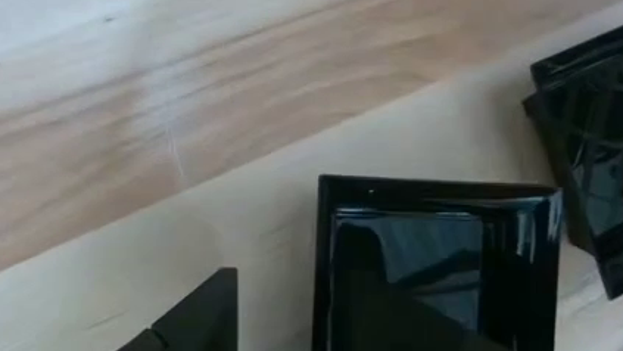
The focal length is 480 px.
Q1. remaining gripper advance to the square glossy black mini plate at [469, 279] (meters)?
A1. 0.008 meters

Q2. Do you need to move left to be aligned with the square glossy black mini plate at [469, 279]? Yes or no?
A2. no

